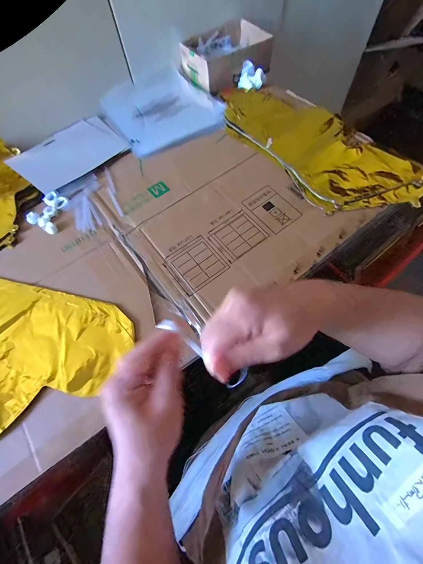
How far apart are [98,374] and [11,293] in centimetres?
20.3

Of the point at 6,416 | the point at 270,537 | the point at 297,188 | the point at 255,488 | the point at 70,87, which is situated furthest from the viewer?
the point at 70,87

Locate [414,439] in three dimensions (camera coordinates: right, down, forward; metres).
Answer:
(0.149, 0.116, 0.192)

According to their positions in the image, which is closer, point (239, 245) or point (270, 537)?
point (270, 537)

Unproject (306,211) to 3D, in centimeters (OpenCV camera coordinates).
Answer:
(16.6, -12.3, 45.6)

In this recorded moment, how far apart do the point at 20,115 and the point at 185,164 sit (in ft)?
1.381

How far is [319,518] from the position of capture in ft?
0.630

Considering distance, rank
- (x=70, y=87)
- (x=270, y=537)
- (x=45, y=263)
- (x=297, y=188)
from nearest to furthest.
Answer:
(x=270, y=537), (x=45, y=263), (x=297, y=188), (x=70, y=87)

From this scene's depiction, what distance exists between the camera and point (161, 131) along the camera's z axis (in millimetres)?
576

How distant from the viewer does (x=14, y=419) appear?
330mm

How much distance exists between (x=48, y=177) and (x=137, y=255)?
262 mm

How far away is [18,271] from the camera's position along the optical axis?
1.406 feet

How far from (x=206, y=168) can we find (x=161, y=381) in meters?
0.427

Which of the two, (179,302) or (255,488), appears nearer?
(255,488)

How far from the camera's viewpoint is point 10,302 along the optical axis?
40.0 centimetres

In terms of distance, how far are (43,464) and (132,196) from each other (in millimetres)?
426

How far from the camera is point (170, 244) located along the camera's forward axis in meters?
0.441

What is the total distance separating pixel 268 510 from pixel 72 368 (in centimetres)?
28.6

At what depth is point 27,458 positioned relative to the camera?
316 mm

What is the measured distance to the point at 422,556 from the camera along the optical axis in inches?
5.92

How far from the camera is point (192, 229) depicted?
453 millimetres

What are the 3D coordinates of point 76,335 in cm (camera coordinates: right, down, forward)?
(-19.3, 7.7, 37.5)

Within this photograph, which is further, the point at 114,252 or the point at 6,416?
the point at 114,252
